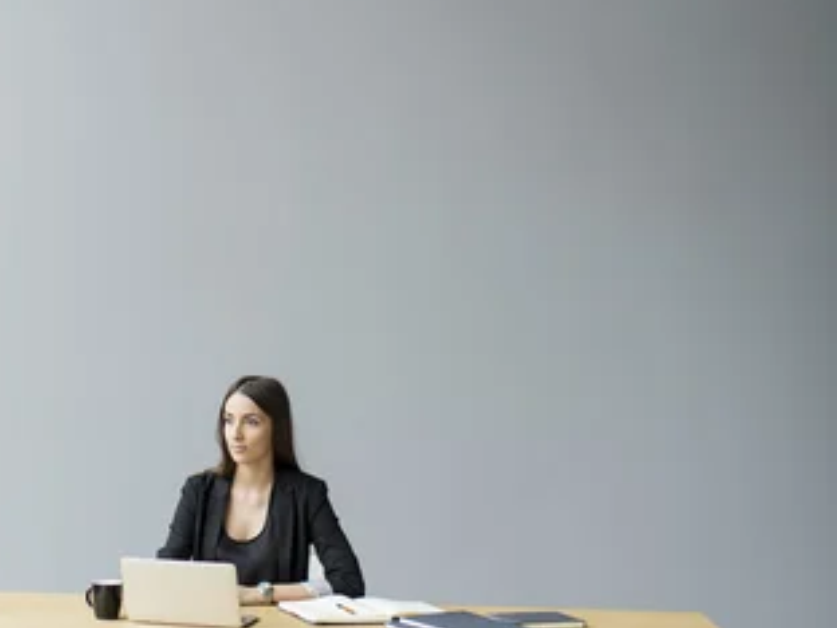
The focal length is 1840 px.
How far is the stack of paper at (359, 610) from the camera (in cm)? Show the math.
Endpoints: (279, 608), (439, 608)
Actual size ≈ 35.7 cm
Size in pixels = 439 - 279 = 160 px
Distance from the camera = focal length * actual size / size in pixels = 1840 * 35.7 / 160 = 410.6 cm
